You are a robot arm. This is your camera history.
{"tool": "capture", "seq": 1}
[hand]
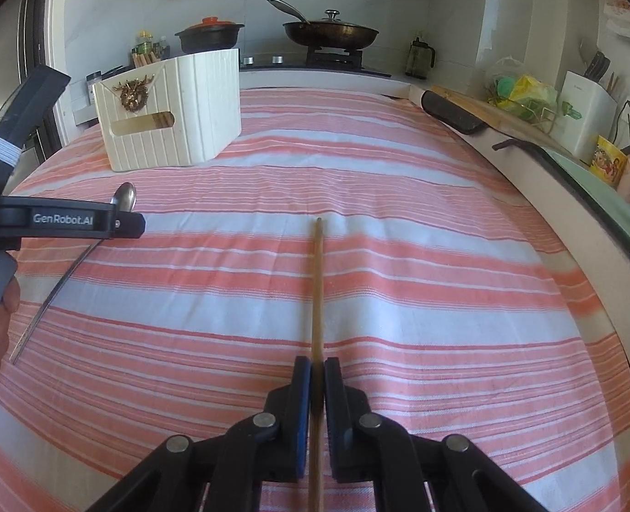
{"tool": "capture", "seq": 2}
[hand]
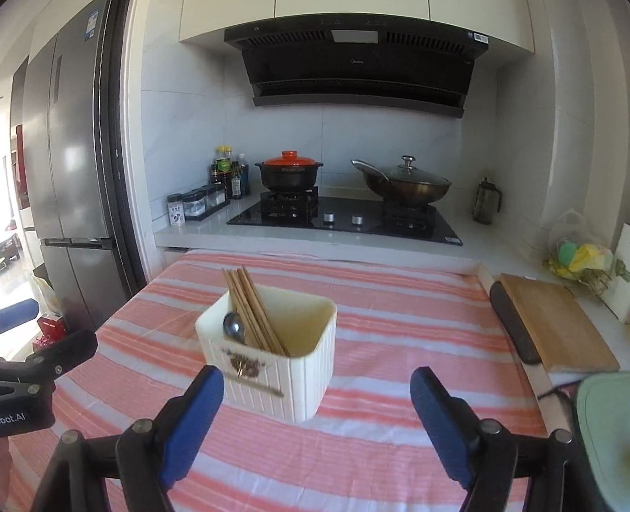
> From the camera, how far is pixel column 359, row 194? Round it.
124 cm
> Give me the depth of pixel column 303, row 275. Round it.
69 cm
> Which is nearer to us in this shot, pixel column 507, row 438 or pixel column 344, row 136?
Pixel column 507, row 438
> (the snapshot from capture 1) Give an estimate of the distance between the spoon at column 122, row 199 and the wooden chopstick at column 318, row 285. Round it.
18 cm
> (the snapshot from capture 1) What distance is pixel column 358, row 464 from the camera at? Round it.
6 cm
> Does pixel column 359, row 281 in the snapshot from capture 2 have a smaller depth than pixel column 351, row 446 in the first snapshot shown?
No
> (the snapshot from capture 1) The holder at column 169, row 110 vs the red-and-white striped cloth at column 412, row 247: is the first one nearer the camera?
No
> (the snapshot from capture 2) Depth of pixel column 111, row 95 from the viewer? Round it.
60 cm
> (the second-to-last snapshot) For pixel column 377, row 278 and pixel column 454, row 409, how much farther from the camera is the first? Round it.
6 cm
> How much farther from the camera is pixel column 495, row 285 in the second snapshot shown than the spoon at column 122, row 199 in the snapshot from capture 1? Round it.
37 cm
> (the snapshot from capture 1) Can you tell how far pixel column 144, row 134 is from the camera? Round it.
25 cm
